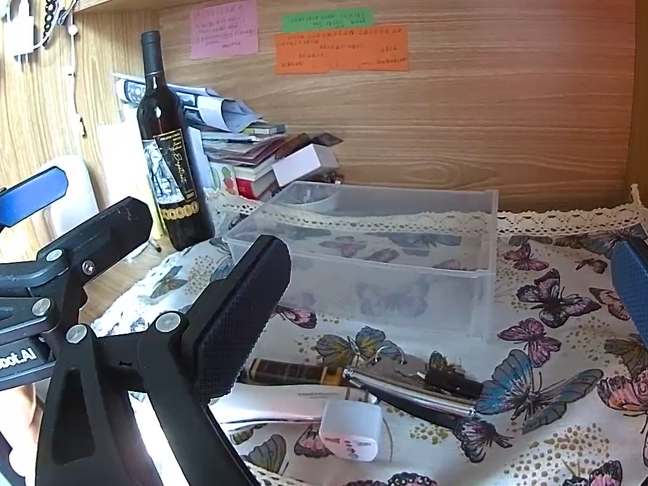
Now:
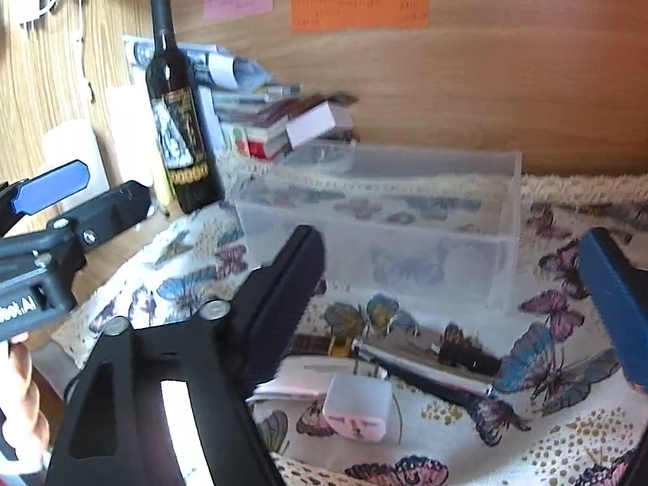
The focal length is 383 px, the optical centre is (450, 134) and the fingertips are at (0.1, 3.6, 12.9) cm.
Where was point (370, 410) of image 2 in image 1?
[363, 431]
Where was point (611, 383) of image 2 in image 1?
[586, 402]
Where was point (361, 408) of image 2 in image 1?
[354, 430]
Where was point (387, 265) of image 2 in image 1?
[373, 299]
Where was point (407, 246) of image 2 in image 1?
[391, 280]
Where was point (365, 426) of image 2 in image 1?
[359, 446]
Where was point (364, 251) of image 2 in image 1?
[350, 286]
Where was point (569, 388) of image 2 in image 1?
[546, 408]
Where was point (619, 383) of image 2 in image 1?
[594, 402]
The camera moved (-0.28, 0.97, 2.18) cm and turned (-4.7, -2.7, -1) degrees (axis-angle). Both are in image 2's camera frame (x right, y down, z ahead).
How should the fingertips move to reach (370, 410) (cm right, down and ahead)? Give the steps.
In image 1: (363, 431)
Lens distortion: too large to triangulate
Estimated depth ≈ 16.5 cm
Right of the camera ≈ -4.3 cm
Down from the camera ≈ 15.0 cm
Offset = (right, down, depth) - fingertips = (-4.3, 15.0, 16.5) - (0.1, 3.6, 12.9) = (-4.4, 11.4, 3.6) cm
Is that point where the fingertips would close? no
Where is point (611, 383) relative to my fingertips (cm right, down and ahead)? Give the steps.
In image 1: (586, 402)
Lens distortion: too large to triangulate
Estimated depth ≈ 18.5 cm
Right of the camera ≈ 10.0 cm
Down from the camera ≈ 15.4 cm
Offset = (right, down, depth) - fingertips = (10.0, 15.4, 18.5) - (0.1, 3.6, 12.9) = (9.9, 11.8, 5.6) cm
Is that point where the fingertips would close? no
